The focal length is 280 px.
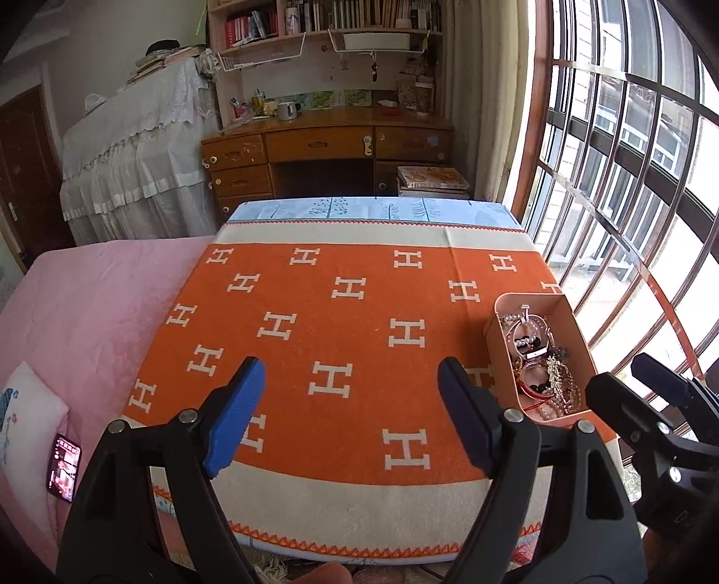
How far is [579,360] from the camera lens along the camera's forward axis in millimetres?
258

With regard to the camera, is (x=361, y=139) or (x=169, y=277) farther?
(x=361, y=139)

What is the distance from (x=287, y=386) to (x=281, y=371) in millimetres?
22

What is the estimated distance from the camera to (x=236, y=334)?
35.7cm

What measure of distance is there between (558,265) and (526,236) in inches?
35.55

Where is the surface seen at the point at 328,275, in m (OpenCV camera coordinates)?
(-0.037, -0.010, 0.435)

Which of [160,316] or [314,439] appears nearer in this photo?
[314,439]

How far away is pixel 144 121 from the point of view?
3.275 ft

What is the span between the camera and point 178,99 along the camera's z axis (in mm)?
977

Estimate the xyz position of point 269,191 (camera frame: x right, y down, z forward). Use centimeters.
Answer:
(-41.2, -45.3, 128.2)

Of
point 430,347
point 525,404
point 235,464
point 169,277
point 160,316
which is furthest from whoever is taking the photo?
point 169,277

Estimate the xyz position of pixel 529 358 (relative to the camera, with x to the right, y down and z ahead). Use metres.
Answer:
(0.215, 0.093, 0.275)

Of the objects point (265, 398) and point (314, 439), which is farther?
point (265, 398)

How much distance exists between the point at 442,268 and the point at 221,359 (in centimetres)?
35.9

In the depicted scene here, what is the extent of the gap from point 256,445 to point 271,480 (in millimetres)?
44

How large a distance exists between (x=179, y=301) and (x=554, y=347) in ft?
1.909

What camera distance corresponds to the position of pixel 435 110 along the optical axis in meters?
1.248

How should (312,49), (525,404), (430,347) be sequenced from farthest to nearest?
(312,49), (430,347), (525,404)

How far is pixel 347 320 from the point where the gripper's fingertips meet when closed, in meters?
0.239

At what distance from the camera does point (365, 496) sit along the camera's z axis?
8.12 inches

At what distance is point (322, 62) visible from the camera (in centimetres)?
123.8

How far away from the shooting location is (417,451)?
0.238 metres

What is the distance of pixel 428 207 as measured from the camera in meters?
0.584

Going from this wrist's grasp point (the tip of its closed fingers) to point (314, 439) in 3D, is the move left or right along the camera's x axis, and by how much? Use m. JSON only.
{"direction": "left", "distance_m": 0.039}

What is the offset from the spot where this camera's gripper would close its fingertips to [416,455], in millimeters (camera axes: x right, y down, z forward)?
(65, 141, 104)

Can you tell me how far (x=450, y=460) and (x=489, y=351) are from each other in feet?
0.490

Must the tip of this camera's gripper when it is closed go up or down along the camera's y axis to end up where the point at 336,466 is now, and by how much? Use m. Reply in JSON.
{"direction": "down", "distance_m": 0.150}
